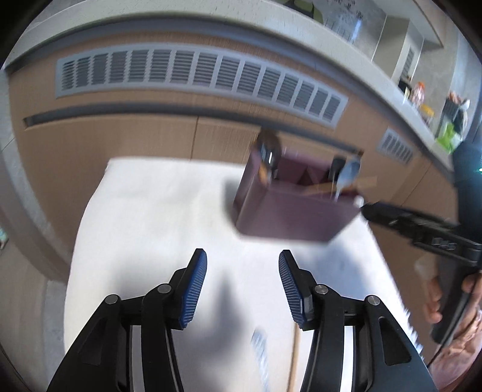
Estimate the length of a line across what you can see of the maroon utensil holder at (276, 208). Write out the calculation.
Physical size ≈ 12.1 cm
Edge pixels: (293, 239), (302, 155)
Size in the image = √((302 - 293)² + (239 - 155)²) = 84 px
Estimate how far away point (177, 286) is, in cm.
7.8
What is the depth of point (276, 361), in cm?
14.6
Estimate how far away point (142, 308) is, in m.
0.059
